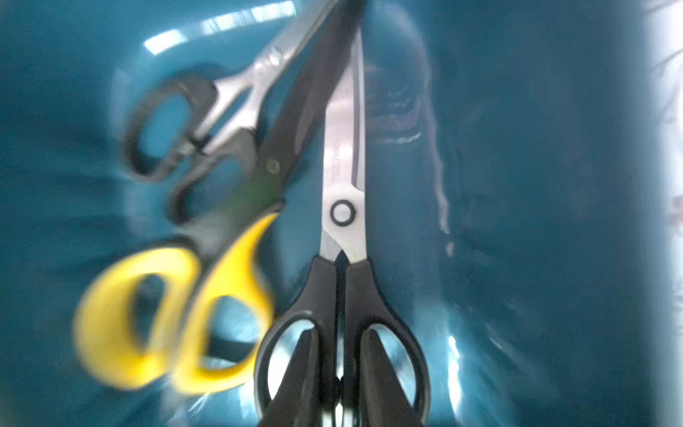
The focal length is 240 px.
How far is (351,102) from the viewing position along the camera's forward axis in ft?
0.341

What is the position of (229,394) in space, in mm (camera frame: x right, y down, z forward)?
(-55, 87, 121)

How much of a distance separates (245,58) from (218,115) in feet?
0.085

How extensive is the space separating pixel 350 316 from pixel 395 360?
29mm

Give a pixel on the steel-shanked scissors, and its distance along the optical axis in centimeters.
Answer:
(206, 122), 11.0 centimeters

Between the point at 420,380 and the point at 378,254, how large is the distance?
0.156ft

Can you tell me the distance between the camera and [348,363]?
3.35 inches

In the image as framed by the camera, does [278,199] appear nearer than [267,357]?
No

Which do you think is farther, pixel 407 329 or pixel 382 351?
pixel 407 329

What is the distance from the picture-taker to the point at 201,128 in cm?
11.1

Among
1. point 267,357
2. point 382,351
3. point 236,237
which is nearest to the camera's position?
point 382,351

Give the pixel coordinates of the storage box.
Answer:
(554, 185)

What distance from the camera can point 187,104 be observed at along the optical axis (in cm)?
10.5

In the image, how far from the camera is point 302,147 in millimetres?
111

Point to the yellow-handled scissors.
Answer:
[177, 317]

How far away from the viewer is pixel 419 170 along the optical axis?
108 millimetres

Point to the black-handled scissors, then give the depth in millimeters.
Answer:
(342, 214), 107 millimeters

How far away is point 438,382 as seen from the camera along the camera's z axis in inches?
4.47

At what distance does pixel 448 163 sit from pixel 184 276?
0.131m

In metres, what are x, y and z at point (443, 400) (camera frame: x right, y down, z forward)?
(0.050, 0.084, 0.114)

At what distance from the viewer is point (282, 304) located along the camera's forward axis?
11.7 cm
